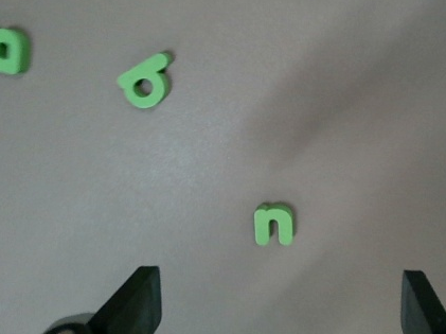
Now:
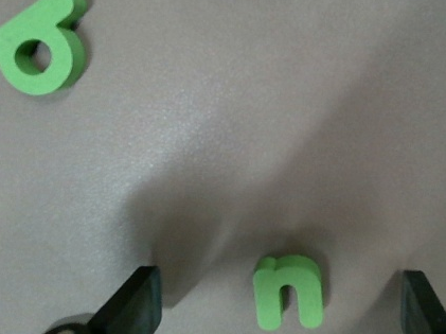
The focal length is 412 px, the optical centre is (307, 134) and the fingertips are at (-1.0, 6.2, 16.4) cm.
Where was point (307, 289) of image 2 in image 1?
[284, 223]
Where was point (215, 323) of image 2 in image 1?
[230, 242]
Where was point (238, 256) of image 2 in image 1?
[246, 203]
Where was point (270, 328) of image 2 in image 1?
[263, 244]
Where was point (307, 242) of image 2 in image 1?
[287, 195]
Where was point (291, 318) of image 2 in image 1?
[274, 239]
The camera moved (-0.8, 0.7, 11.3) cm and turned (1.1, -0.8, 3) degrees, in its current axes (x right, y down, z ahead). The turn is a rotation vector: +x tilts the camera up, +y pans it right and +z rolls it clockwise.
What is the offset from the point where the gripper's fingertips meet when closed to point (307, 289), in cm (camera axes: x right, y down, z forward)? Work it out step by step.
In image 1: (284, 223)
Lens distortion: small
With the camera's turn undone = (284, 223) rotated by (-1.1, 0.8, -3) degrees = (295, 232)
Shift in y = 232 - 289 = -57 px
Pixels from centre = 232 - 134 = 98 px
Depth = (focal length * move down - pixels from centre * move ahead) / shift = (412 * 0.7 - 98 * 11.3) / (-57) = (288.4 - 1107.4) / (-57) = -819 / (-57) = 14.4 cm
Right of the camera = (x - centre x) * depth / focal length = (307 - 307) * 14.4 / 412 = 0.0 cm
Down from the camera = (y - centre y) * depth / focal length = (289 - 134) * 14.4 / 412 = 5.4 cm
From the fingertips = (right, down, depth) - fingertips = (0.0, 5.4, 14.4) - (-1.0, 6.2, 16.4) = (1.0, -0.8, -2.0) cm
Would closing now pinch that exact spot? yes
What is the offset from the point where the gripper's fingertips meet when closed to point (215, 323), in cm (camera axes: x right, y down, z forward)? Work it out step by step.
In image 1: (230, 242)
Lens distortion: small
With the camera's turn undone = (230, 242) rotated by (-1.1, 0.8, -3) degrees = (242, 254)
Shift in y = 254 - 323 = -69 px
Pixels from centre = 254 - 134 = 120 px
Depth = (focal length * move down - pixels from centre * move ahead) / shift = (412 * 0.7 - 120 * 11.3) / (-69) = (288.4 - 1356) / (-69) = -1067.6 / (-69) = 15.5 cm
Right of the camera = (x - centre x) * depth / focal length = (215 - 307) * 15.5 / 412 = -3.5 cm
Down from the camera = (y - centre y) * depth / focal length = (323 - 134) * 15.5 / 412 = 7.1 cm
From the fingertips = (right, down, depth) - fingertips = (-3.5, 7.1, 15.5) - (-1.0, 6.2, 16.4) = (-2.5, 0.9, -0.9) cm
Would closing now pinch that exact spot? maybe
